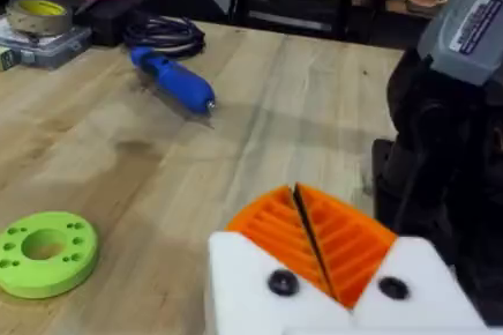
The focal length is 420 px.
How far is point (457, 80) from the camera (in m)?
0.341
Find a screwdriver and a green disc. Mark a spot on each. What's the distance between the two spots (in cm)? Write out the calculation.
Screwdriver: at (179, 82), depth ≈ 59.1 cm
Green disc: at (43, 253), depth ≈ 37.5 cm
Gap across the image ≈ 23.3 cm
Depth gap = 59.1 - 37.5 = 21.6 cm
Distance = √(gap across the image² + depth gap²) = √(23.3² + 21.6²) = 31.8 cm
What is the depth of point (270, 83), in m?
0.689
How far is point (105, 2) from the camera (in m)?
0.792
